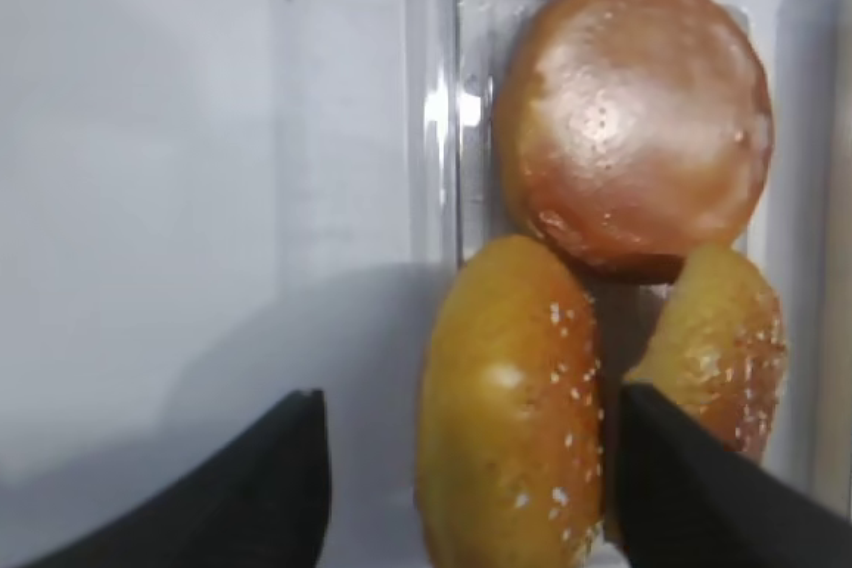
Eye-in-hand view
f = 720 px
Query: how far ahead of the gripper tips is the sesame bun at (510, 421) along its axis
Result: 2.1 cm
